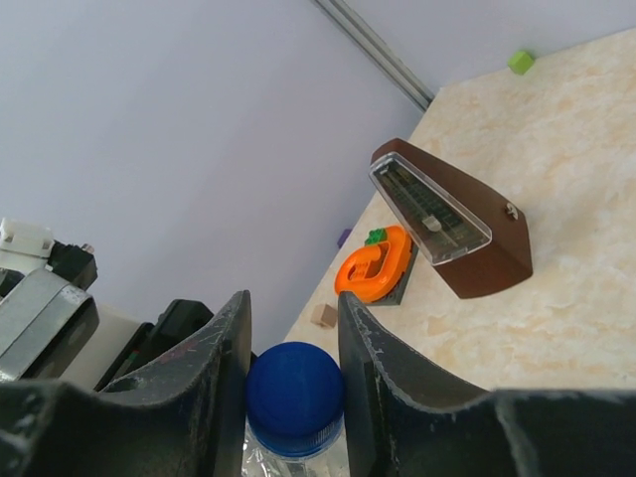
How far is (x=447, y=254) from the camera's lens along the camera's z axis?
0.481 meters

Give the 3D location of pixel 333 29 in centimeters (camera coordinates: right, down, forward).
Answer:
(3.0, -41.1, 84.6)

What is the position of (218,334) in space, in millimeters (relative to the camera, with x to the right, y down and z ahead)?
(-24, 23, 102)

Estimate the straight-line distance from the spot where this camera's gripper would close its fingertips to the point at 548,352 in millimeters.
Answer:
347

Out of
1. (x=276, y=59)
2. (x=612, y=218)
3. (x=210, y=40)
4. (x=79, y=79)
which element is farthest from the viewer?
(x=276, y=59)

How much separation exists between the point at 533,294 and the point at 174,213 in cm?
57.6

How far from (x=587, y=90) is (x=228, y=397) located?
63.6 centimetres

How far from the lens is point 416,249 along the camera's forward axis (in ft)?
2.110

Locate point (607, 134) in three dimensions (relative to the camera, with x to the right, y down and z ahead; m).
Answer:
(0.330, -0.118, 0.493)

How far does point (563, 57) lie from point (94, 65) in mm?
723

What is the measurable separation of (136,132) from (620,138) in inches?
27.06

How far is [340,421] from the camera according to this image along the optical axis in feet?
0.385

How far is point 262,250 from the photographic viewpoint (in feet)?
2.722

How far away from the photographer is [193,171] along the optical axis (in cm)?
76.1

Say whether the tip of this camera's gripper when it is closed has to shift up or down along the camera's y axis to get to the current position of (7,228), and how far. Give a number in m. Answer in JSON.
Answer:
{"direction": "up", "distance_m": 0.026}

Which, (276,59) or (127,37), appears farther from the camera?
(276,59)

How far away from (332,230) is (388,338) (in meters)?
0.788

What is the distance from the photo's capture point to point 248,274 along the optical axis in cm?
82.2

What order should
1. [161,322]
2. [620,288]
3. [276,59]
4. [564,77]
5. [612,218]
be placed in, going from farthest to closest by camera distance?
[276,59] > [564,77] > [612,218] > [620,288] > [161,322]

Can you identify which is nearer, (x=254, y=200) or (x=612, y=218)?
(x=612, y=218)

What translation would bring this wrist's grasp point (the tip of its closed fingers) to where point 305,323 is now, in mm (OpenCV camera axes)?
(-16, 132, 626)

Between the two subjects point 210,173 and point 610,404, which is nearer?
point 610,404

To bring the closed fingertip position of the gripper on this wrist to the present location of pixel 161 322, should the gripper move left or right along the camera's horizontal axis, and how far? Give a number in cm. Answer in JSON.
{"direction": "left", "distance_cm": 6.7}

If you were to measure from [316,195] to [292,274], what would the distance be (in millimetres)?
166

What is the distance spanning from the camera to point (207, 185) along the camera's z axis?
77.3 centimetres

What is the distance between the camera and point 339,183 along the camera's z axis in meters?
0.885

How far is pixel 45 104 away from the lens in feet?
2.159
